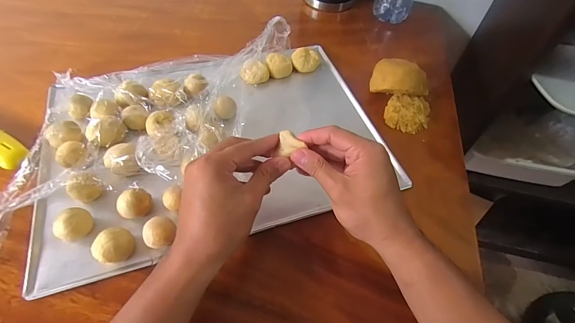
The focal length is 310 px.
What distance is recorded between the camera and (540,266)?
1.107m

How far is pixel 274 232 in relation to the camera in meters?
0.363

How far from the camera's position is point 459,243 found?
0.374 m

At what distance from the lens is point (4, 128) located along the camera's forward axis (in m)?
0.419

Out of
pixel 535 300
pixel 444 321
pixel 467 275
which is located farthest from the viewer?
pixel 535 300

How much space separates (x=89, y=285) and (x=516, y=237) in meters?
1.259

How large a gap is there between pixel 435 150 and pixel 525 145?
1.508ft

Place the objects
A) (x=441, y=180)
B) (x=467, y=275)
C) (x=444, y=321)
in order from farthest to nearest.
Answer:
(x=441, y=180) → (x=467, y=275) → (x=444, y=321)

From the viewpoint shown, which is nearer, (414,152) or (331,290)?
(331,290)

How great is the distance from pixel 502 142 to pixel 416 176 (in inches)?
19.49

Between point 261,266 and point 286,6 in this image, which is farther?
point 286,6

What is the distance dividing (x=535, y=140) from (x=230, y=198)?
0.792 meters

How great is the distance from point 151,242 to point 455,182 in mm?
397

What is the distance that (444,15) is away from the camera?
2.389 feet

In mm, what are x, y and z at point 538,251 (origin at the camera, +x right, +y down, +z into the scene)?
(857, 310, 1057)

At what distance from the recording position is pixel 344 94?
51.8 centimetres

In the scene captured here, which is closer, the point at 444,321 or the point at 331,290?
the point at 444,321

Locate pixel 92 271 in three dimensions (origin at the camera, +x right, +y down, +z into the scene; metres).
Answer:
(-0.203, 0.115, 0.320)

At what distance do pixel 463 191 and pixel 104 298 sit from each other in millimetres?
451

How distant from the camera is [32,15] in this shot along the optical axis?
0.601 meters

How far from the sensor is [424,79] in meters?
0.482

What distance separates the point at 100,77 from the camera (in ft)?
1.594

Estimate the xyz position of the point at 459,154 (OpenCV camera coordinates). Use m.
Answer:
(0.254, -0.011, 0.457)
